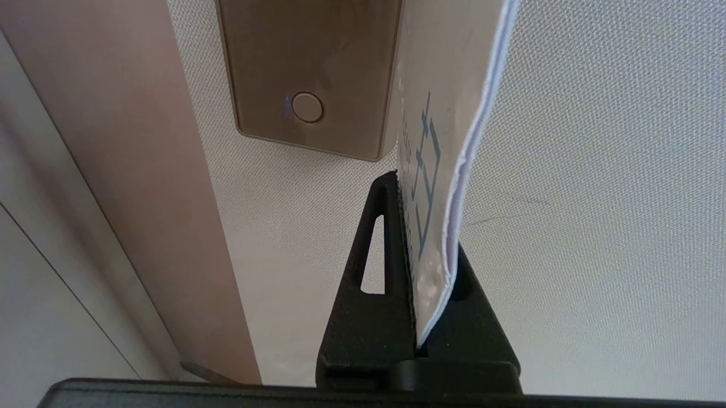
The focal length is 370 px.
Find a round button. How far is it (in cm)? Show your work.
Position in the image: (307, 107)
Edge pixels: (307, 93), (307, 123)
Size in pixels = 123 - 93 = 30 px
Physical size ≈ 1.3 cm
Depth = focal length * physical size / size in pixels = 370 * 1.3 / 30 = 16.0 cm
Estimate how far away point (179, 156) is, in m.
0.415
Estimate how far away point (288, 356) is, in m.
0.367
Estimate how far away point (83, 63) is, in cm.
37.6
